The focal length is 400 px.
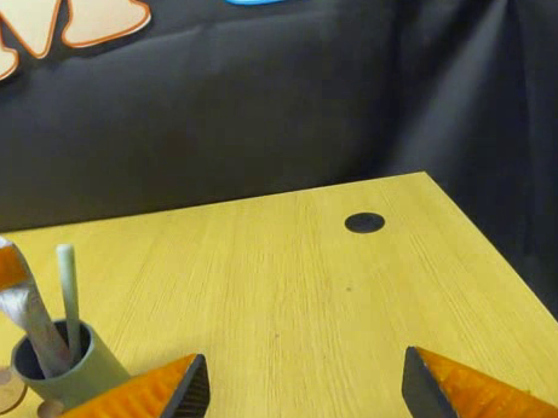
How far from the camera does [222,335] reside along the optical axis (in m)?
0.334

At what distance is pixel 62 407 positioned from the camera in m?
0.203

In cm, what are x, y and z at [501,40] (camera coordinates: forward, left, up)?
(51.4, -36.9, 32.0)

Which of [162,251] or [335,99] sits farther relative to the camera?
[335,99]

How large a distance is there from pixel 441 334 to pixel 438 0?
55.4 centimetres

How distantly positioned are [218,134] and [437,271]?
0.404 meters

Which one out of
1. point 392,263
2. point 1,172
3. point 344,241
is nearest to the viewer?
point 392,263

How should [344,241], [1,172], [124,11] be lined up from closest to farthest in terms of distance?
[344,241]
[124,11]
[1,172]

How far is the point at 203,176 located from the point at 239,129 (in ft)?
0.349

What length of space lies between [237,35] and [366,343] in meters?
0.507

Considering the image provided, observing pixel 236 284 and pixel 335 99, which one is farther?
pixel 335 99

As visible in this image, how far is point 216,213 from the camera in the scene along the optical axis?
0.580 meters

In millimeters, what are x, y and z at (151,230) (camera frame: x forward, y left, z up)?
(564, 192, -37)

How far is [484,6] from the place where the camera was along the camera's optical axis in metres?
0.497

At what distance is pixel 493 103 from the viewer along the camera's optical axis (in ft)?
1.837

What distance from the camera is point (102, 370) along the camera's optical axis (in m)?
0.222

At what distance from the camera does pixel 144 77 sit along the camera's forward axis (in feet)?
1.834

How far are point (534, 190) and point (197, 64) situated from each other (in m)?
0.639

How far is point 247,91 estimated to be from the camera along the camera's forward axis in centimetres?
57.1

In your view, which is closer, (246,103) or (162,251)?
(162,251)

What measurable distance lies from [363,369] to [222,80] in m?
0.492

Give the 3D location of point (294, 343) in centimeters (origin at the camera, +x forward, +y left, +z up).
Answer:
(31.1, -1.2, -13.0)

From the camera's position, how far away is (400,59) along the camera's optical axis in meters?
0.550
